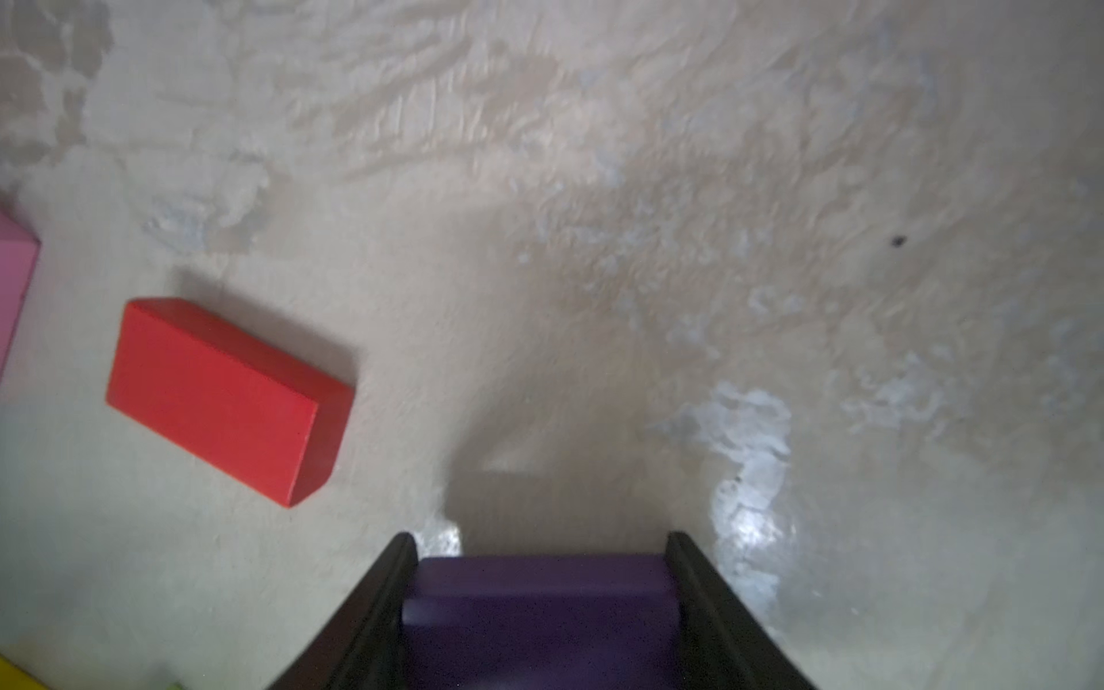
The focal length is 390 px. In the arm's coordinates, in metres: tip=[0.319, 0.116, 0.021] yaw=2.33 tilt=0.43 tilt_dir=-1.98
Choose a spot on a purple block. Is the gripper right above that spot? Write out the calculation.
Purple block: at (538, 621)
Where the gripper would land: (548, 563)
Offset right in the image ≈ 0.001 m
Offset up in the image ≈ -0.001 m
Image right, in the arm's axes = (cos(yaw), sin(yaw)) = (cos(2.33), sin(2.33)) = (-0.688, 0.725)
Image up, in the arm's axes = (-sin(yaw), cos(yaw)) = (-0.725, -0.688)
Move = offset right × image right + offset up × image up = 0.001 × (-0.688, 0.725) + (-0.001) × (-0.725, -0.688) = (0.000, 0.001) m
Target = tip + move = (0.319, 0.116) + (0.000, 0.001) = (0.319, 0.117) m
Length of the move = √(0.000² + 0.001²) = 0.001 m
Lined up (within 0.02 m)? 0.001 < 0.02, so yes
